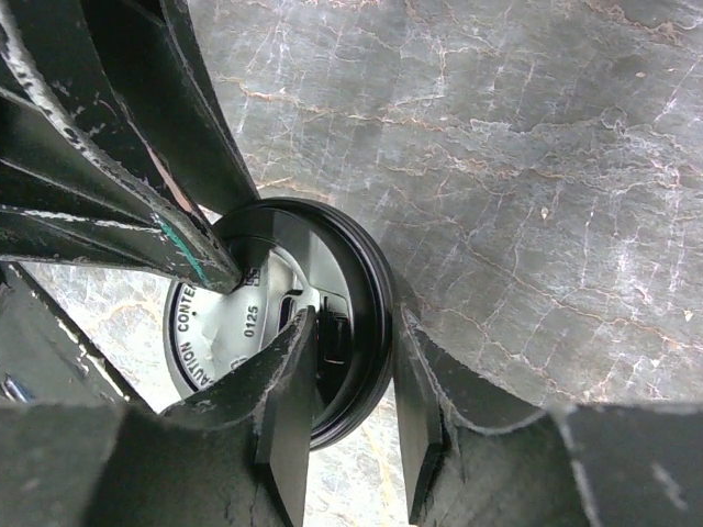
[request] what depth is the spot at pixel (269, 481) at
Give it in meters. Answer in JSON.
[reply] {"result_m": 0.065}
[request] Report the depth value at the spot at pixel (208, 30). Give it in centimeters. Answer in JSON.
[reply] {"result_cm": 31.8}
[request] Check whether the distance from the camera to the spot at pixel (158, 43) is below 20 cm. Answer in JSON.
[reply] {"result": true}
